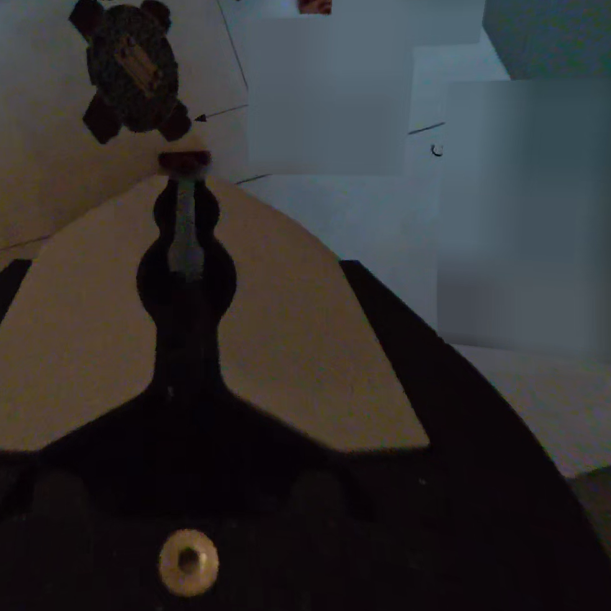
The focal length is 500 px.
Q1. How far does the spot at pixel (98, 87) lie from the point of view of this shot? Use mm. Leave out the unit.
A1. 140

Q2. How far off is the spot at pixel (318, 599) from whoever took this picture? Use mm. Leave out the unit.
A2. 54

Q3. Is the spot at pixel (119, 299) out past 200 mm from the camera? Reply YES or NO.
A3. NO

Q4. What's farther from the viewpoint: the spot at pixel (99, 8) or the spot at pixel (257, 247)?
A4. spot at pixel (99, 8)

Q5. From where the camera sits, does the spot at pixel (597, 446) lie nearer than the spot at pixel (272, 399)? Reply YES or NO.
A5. NO

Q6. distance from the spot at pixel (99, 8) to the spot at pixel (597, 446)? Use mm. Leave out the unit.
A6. 190

